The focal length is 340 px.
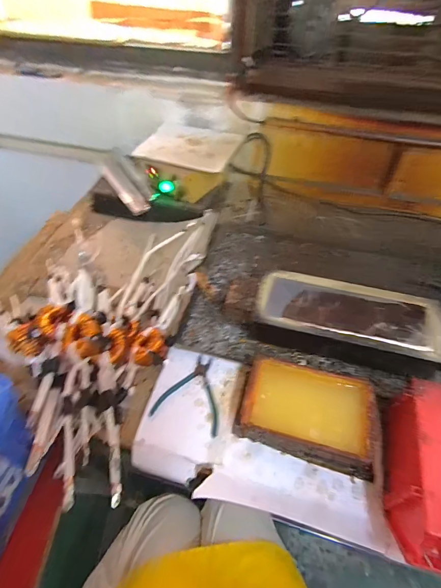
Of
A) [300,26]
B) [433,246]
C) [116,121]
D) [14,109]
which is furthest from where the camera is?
[14,109]

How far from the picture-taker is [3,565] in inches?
21.07

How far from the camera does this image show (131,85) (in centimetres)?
99.2

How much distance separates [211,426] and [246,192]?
69.9 centimetres

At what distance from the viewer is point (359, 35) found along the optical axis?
2.731ft

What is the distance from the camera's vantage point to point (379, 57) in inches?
32.77

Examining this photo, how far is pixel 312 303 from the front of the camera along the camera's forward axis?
66.8 cm

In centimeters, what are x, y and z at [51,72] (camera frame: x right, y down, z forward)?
(-52.6, -69.1, 106.2)

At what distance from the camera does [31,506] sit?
0.58m

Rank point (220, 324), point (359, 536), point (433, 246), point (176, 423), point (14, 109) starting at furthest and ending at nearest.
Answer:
1. point (14, 109)
2. point (433, 246)
3. point (220, 324)
4. point (176, 423)
5. point (359, 536)

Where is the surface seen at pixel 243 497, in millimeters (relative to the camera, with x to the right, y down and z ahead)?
(35, 306, 513)

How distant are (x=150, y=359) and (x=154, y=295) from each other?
0.17 meters

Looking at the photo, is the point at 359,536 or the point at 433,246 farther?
the point at 433,246

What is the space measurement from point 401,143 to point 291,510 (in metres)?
0.90

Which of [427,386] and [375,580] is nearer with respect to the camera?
[427,386]

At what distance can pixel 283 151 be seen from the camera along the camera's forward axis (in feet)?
3.26

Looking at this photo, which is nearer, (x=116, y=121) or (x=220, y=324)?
(x=220, y=324)

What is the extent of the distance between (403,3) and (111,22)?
760 mm

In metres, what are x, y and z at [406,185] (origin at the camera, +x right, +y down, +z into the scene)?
(0.528, -0.308, 0.969)

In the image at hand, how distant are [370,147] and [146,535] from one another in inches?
41.50

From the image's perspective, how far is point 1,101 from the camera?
1207mm

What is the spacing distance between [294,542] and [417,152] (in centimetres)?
125.4

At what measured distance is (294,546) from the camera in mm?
1121
